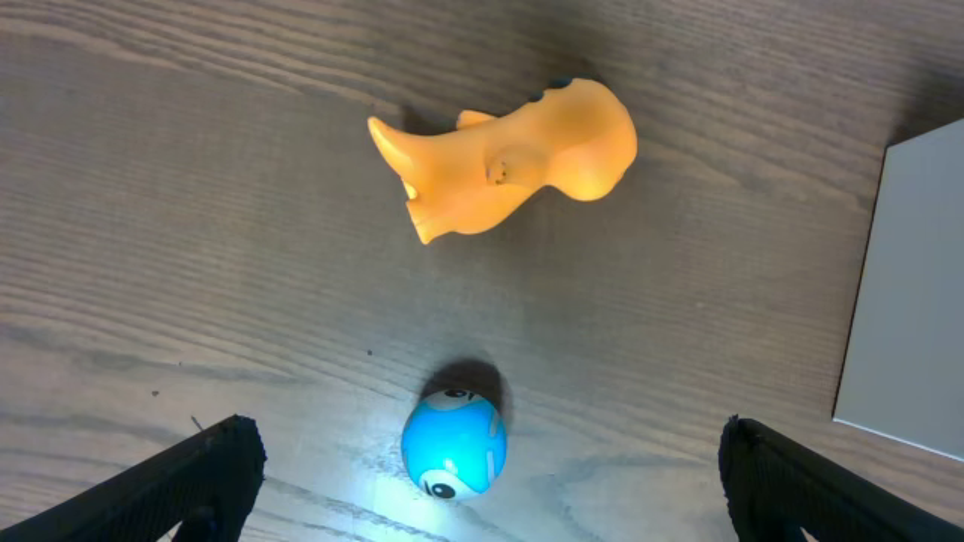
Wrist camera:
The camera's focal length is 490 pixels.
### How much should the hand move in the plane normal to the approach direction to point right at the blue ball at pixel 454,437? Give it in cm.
left 1.6 cm / down 11.5 cm

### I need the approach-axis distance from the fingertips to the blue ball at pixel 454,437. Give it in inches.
4.6 in

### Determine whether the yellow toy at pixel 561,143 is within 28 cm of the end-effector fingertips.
yep

